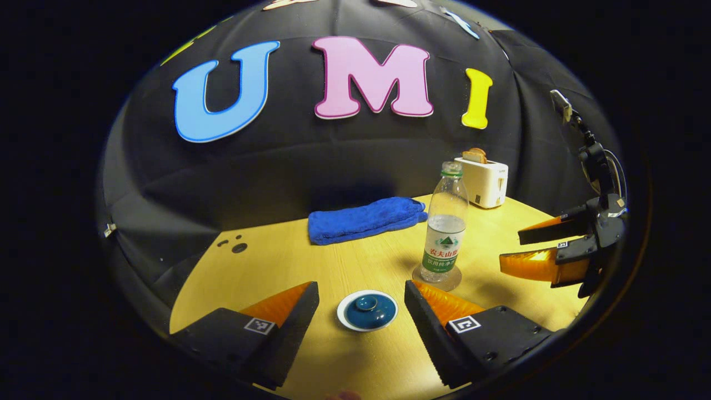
### Roughly how much farther back than the round translucent coaster at (450,281) is the white toaster at (484,180)? Answer in inches. Roughly is fine. Leave out the unit.
8

### please estimate depth for the dark blue knobbed lid at (367,311)
Answer in inches. Roughly is fine. Leave out the unit.
7

### How far is the white toaster at (484,180) away from the dark blue knobbed lid at (367,311)? Answer in inches. Roughly is fine. Leave out the unit.
21

